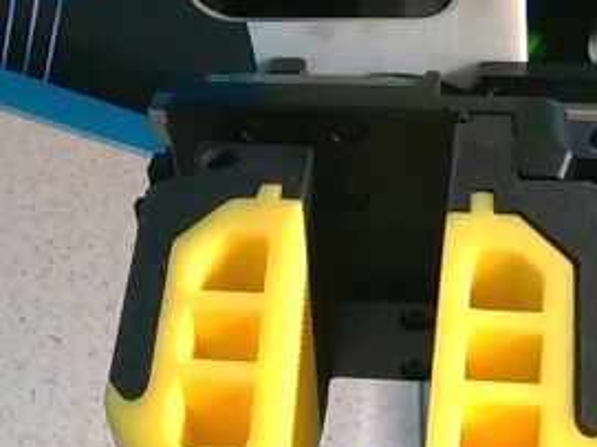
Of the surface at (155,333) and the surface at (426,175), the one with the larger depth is the surface at (426,175).
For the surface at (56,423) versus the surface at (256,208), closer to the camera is the surface at (256,208).
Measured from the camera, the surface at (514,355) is 12.0cm away.
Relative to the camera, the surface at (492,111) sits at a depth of 14.3cm.
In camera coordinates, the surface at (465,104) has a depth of 14.4cm.
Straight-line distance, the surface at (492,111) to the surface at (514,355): 4.4cm.
